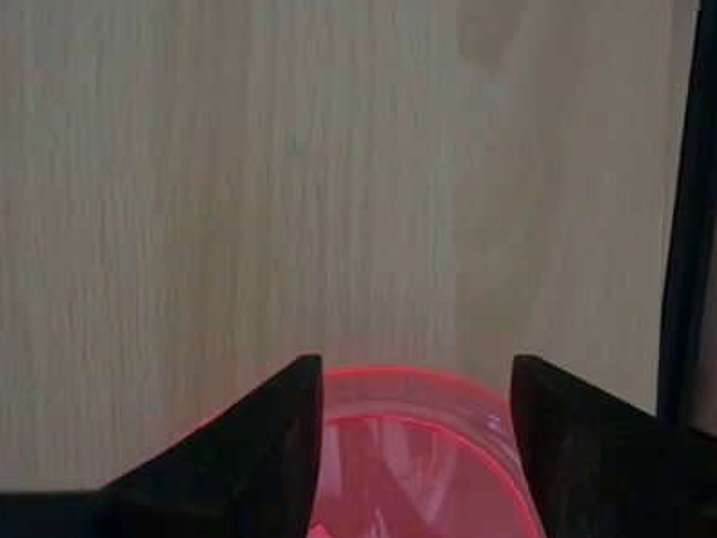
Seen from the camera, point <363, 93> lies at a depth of 191 mm.
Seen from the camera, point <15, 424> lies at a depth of 195 mm.
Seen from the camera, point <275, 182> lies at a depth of 188 mm.
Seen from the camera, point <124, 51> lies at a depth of 175 mm.
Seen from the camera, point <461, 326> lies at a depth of 209 mm.
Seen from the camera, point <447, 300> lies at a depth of 208 mm.
